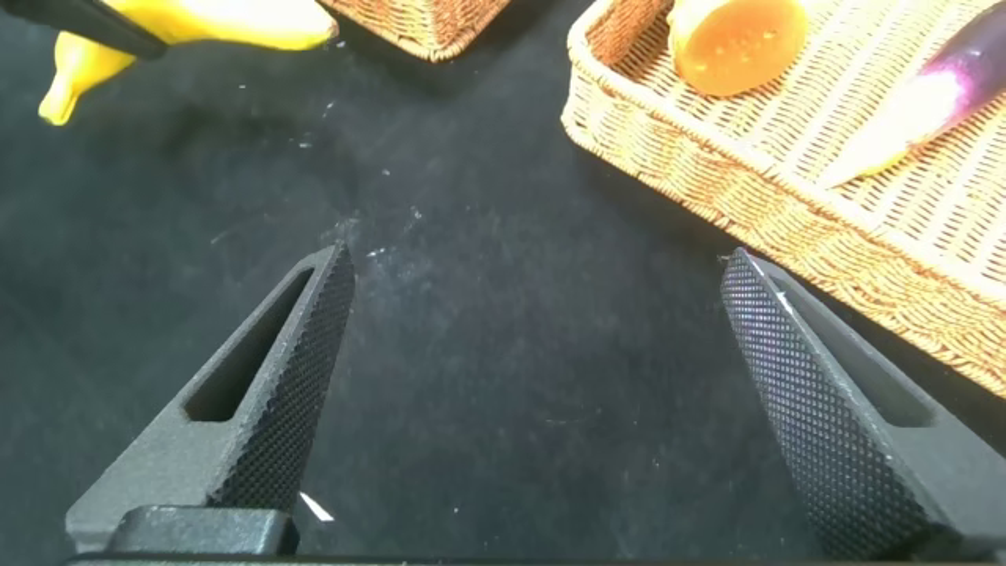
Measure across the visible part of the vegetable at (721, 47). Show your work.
Actual size ≈ 7.5 cm
Opposite edges: (671, 47), (802, 47)
Apparent size = 802 − 671 = 131 px
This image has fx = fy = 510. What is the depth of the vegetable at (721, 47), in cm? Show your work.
Depth = focal length × actual size / apparent size = 510 × 7.5 / 131 = 29.2 cm
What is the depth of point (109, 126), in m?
0.370
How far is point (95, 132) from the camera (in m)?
0.369
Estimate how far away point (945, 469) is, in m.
0.070
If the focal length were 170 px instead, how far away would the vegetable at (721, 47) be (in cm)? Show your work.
Depth = focal length × actual size / apparent size = 170 × 7.5 / 131 = 9.7 cm
